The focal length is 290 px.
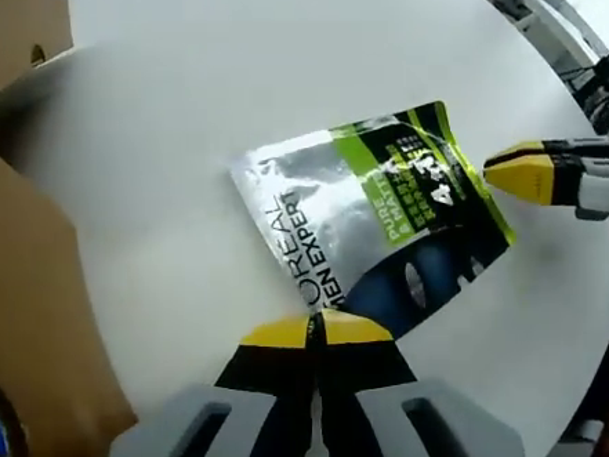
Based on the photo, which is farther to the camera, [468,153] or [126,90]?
[468,153]

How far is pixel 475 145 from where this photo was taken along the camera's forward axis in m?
0.19

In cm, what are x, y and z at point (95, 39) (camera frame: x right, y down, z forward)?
(-16.4, -13.7, 14.6)

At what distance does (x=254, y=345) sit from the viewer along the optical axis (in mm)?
88

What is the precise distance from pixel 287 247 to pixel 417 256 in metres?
0.07

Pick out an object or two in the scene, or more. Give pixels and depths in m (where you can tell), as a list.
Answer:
- white table [268,46]: 0.176 m
- open cardboard shoe box [4,280]

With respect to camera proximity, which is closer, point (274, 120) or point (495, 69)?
point (274, 120)

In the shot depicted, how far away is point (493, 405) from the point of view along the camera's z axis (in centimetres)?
13.0

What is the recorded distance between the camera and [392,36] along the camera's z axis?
21.8cm

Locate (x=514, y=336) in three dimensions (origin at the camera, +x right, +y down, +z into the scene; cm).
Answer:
(13.7, 7.8, 14.8)

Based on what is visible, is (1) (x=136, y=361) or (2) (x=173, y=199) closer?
(1) (x=136, y=361)

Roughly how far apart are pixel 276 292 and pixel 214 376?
0.05m

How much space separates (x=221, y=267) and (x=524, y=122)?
0.31 meters

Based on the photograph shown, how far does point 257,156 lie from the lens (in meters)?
0.15

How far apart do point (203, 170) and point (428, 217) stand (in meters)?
0.12

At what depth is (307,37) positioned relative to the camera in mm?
189

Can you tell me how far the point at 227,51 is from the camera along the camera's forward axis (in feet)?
0.55

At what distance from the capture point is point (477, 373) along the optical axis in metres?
0.14
